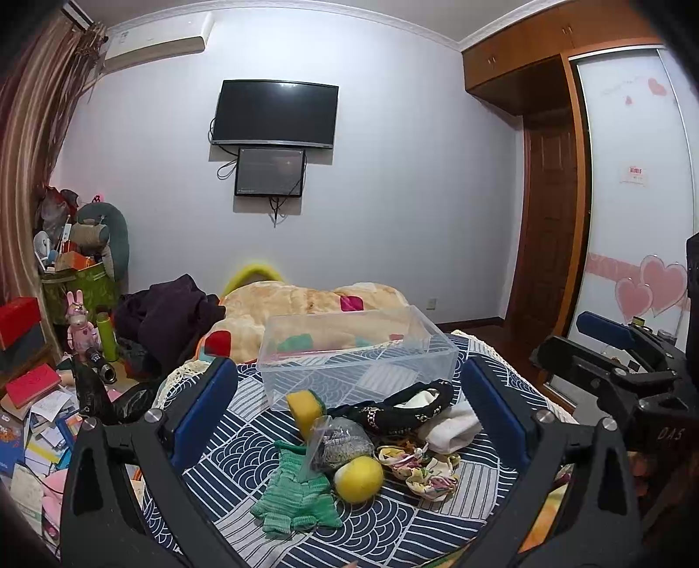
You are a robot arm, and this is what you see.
distance from camera to the spot at pixel (426,369) in millimeters? Roughly is fine. about 329 mm
Let me know the depth of the beige blanket at pixel (306,306). (in millimeters) Roughly is fine. about 871 mm
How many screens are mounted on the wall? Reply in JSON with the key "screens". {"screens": 2}
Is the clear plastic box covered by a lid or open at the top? The clear plastic box is open at the top.
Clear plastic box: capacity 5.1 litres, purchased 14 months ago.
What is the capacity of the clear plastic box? The clear plastic box has a capacity of 5.1 litres.
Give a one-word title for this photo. Bedroom
